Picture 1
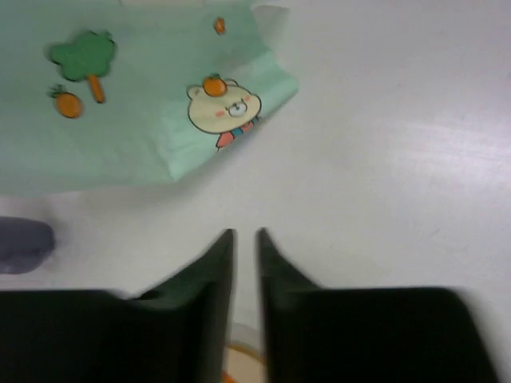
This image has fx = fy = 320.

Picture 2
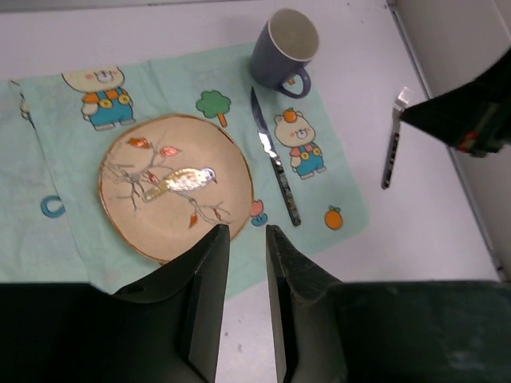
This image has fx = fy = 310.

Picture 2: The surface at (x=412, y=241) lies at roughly 58 cm from the camera.
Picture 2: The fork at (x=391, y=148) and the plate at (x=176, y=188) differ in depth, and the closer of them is the plate.
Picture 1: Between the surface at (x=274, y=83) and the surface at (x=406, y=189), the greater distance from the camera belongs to the surface at (x=274, y=83).
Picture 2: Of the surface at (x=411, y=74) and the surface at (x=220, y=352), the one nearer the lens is the surface at (x=220, y=352).
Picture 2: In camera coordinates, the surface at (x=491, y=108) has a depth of 27 cm.
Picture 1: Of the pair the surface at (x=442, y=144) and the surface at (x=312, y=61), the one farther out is the surface at (x=312, y=61).
